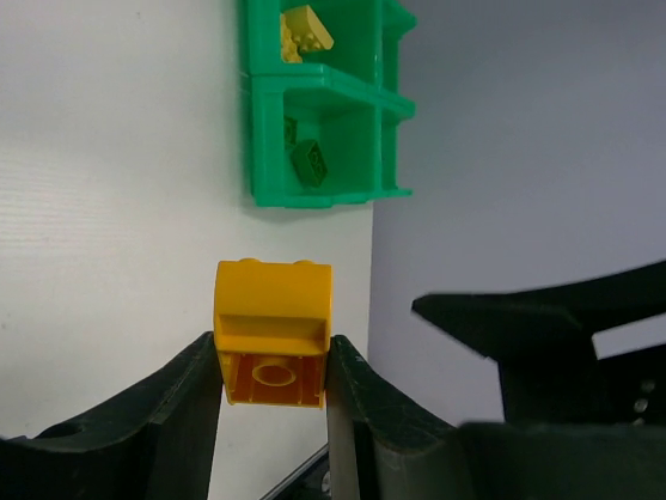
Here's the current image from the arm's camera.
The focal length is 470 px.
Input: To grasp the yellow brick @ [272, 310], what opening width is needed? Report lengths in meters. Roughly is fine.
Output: About 0.03 m, judging by the image.
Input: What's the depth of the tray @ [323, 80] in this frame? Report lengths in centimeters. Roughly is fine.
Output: 43 cm or so.
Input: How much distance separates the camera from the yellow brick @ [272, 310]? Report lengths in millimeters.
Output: That's 120 mm.
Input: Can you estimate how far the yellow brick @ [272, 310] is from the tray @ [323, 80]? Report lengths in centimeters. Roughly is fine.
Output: About 37 cm, straight-line.
